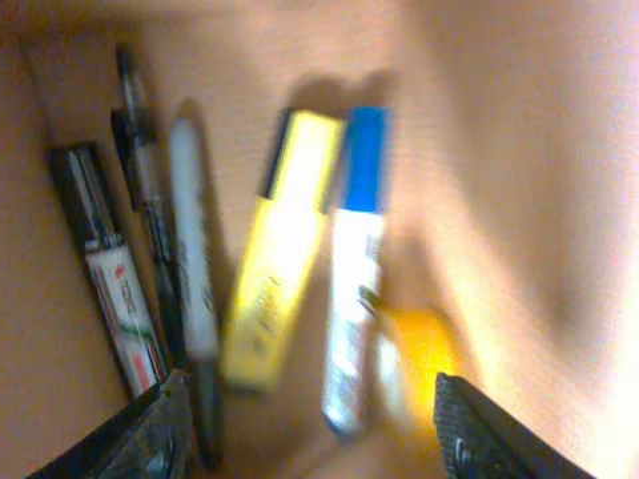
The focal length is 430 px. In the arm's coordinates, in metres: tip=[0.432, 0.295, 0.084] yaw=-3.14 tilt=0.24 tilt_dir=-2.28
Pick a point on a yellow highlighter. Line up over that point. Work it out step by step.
Yellow highlighter: at (285, 233)
Going straight down, the gripper lands at: (285, 282)
Offset right in the image: about 0.000 m
Offset up in the image: about 0.019 m
Image right, in the arm's axes = (cos(yaw), sin(yaw)) = (cos(-3.14), sin(-3.14)) = (-1.000, -0.002)
Image up, in the arm's axes = (-sin(yaw), cos(yaw)) = (0.002, -1.000)
Move = offset right * image right + offset up * image up = 0.000 * (-1.000, -0.002) + 0.019 * (0.002, -1.000) = (0.000, -0.019) m
New position = tip + move = (0.432, 0.295) + (0.000, -0.019) = (0.432, 0.276) m
Distance to move = sqrt(0.000^2 + (-0.019)^2) = 0.019 m
Lined up to begin with (within 0.02 m)? 0.019 < 0.02, so yes
